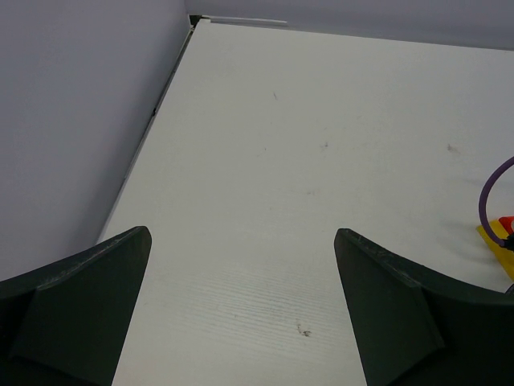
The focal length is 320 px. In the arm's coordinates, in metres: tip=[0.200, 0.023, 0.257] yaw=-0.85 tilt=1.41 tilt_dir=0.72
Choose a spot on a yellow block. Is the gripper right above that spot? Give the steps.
Yellow block: pixel (503, 255)
Going straight down, the gripper lands at: (256, 320)
Error right in the picture ≈ 0.309 m
Error up in the picture ≈ 0.072 m
Picture right, in the arm's axes = (cos(yaw), sin(yaw)) = (cos(-0.85), sin(-0.85)) = (0.660, -0.751)
Picture up, in the arm's axes = (-sin(yaw), cos(yaw)) = (0.751, 0.660)
Move = error right × picture right + error up × picture up = 0.309 × (0.660, -0.751) + 0.072 × (0.751, 0.660) = (0.258, -0.185) m
Target = tip + move = (0.200, 0.023) + (0.258, -0.185) = (0.458, -0.162) m
Length of the move = √(0.258² + (-0.185)²) = 0.317 m
Lined up (within 0.02 m)? 0.317 ≥ 0.02, so no
